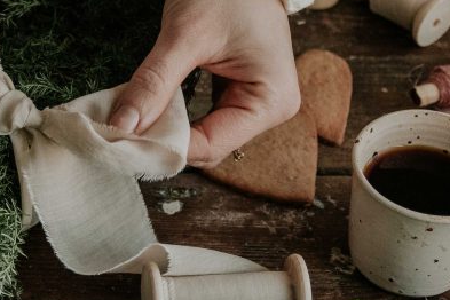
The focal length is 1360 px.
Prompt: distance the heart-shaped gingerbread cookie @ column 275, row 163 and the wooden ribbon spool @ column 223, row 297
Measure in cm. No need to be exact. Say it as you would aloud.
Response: twelve centimetres

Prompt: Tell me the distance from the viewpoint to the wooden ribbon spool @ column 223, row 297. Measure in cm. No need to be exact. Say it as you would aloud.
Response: sixty-eight centimetres

